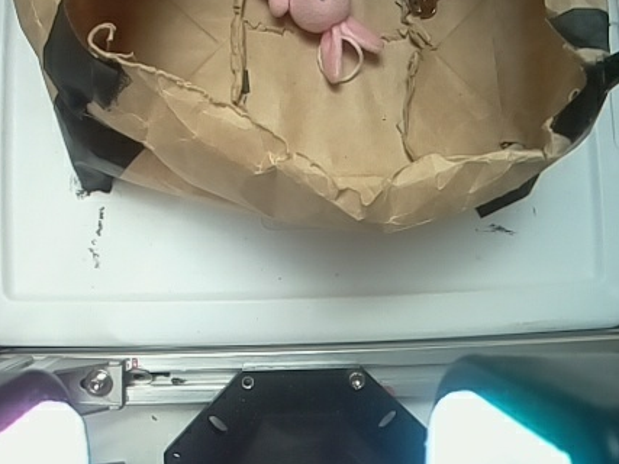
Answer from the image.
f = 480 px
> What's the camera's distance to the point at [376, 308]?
Approx. 0.290 m.
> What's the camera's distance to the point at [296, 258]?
Approx. 0.286 m.
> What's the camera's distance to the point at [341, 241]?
Approx. 0.290 m.
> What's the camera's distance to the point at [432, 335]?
Approx. 0.294 m.
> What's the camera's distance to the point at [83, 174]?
Approx. 0.270 m.
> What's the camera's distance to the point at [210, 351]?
Approx. 0.279 m.
